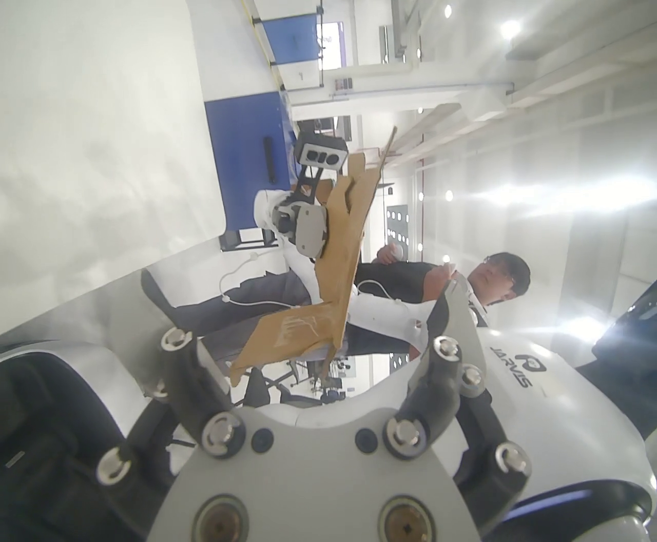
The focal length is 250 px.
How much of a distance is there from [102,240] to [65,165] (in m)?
0.10

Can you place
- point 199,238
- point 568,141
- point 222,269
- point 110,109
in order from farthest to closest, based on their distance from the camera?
1. point 568,141
2. point 222,269
3. point 199,238
4. point 110,109

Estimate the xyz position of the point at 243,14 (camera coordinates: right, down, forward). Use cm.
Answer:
(-115.0, -389.7, 345.6)

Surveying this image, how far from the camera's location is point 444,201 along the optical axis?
679.6 centimetres

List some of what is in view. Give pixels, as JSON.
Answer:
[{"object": "carton", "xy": [337, 247]}]

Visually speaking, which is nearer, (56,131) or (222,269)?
(56,131)

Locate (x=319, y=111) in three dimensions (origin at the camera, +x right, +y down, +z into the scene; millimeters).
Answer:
(7, -3754, 5699)

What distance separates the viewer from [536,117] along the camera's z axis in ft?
14.45

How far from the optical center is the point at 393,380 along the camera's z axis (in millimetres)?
396

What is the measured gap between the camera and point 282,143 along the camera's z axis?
2.514ft

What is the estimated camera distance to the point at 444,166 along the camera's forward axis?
267.88 inches

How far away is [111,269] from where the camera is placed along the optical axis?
0.32 metres

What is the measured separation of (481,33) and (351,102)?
289.2 cm

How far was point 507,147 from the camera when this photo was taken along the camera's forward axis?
5.01 meters

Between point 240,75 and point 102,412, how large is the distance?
416.5 cm

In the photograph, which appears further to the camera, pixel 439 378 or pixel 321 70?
pixel 321 70

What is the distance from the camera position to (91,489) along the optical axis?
493mm

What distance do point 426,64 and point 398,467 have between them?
6955 millimetres
